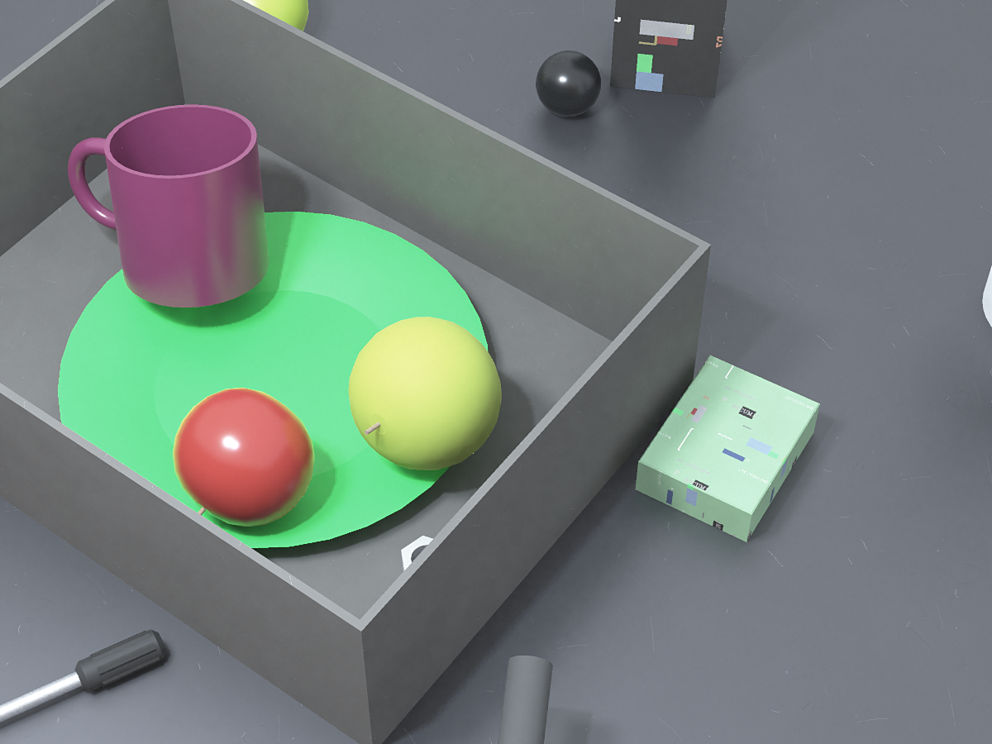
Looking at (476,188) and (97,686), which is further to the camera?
(476,188)

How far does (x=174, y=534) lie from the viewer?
3.153 ft

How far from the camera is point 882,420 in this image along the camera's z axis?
44.21 inches

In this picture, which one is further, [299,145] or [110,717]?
[299,145]

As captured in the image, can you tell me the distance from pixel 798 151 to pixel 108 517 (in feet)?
1.707

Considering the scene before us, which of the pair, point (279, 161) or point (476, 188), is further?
point (279, 161)

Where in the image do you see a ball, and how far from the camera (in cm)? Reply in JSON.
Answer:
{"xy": [568, 83], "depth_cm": 124.6}

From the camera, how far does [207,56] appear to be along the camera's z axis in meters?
1.226

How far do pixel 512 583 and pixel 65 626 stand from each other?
0.786 ft

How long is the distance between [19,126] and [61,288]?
0.331ft

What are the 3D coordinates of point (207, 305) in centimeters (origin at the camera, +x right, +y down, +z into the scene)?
(-16.6, -3.8, 111.8)

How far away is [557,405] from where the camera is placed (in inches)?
38.48

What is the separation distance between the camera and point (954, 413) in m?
1.126

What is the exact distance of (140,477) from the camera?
0.949m

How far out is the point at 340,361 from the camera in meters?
1.140

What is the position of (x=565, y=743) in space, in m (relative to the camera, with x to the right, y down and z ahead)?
(0.035, 0.190, 0.993)

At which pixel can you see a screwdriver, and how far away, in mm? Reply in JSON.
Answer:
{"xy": [95, 671], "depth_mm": 1000}

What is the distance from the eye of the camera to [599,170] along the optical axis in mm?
1248

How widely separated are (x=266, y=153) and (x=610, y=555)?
0.372 m
